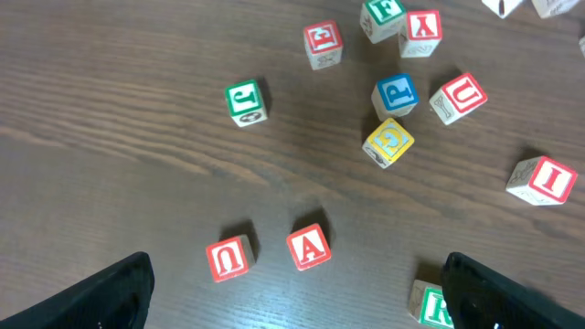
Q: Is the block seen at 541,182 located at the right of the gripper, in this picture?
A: yep
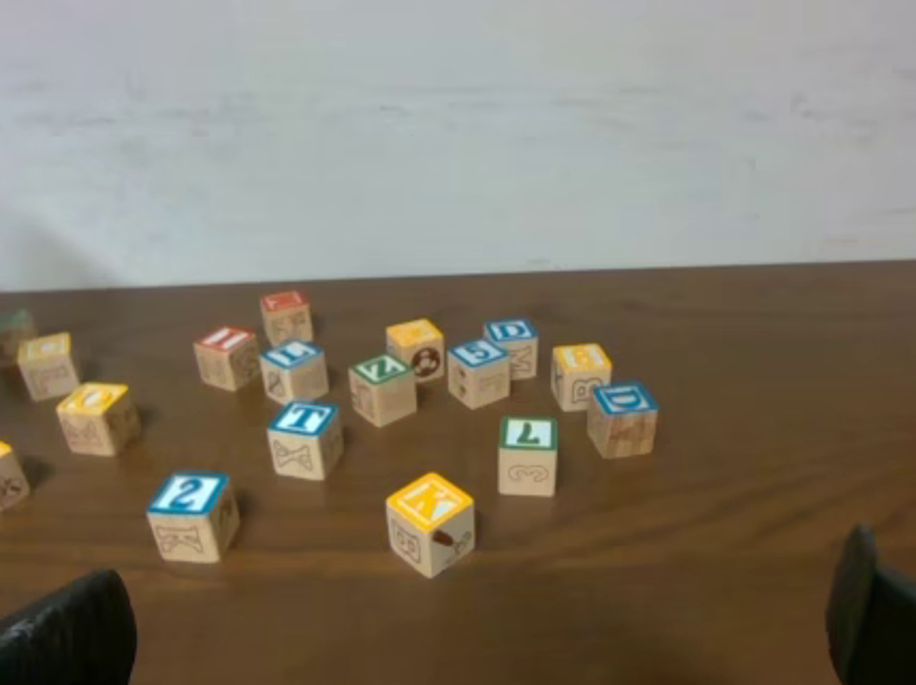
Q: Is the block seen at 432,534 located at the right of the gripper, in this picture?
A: nope
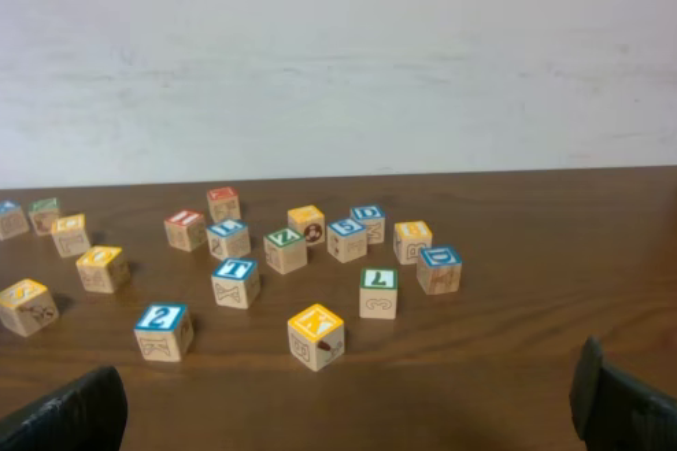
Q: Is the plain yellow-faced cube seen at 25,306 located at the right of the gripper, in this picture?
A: nope
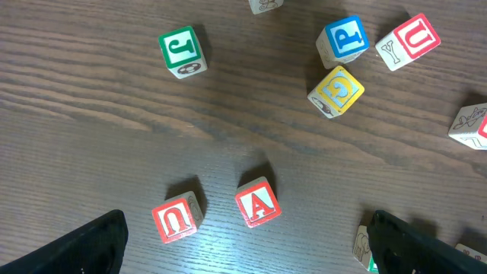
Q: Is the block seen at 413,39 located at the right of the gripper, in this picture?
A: yep
